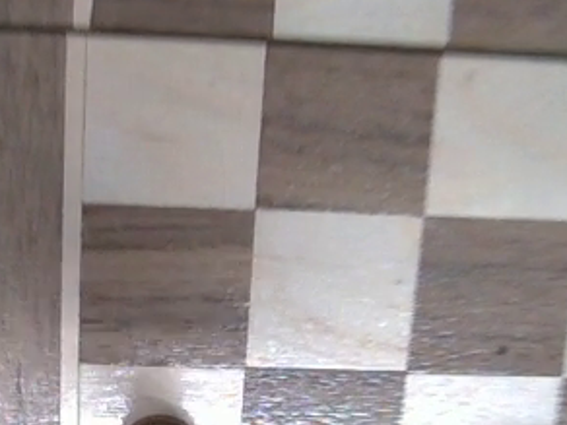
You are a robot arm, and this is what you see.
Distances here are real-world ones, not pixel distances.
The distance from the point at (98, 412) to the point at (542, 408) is 3 in.
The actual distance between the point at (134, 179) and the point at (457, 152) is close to 2 in.
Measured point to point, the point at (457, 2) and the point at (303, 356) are 3 in apart.
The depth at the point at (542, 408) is 6 in.
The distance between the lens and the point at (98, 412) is 5 in.
